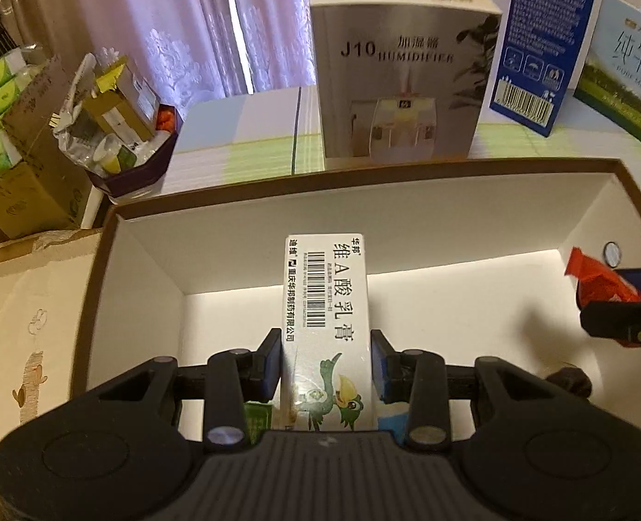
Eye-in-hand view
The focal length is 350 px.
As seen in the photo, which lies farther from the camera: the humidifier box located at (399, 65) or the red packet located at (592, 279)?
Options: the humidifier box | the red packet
the humidifier box

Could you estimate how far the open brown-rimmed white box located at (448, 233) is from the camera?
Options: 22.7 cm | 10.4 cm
22.7 cm

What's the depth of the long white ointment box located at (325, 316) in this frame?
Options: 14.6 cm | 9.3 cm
14.6 cm

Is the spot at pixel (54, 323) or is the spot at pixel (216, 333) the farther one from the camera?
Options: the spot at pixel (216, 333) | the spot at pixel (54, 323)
the spot at pixel (54, 323)

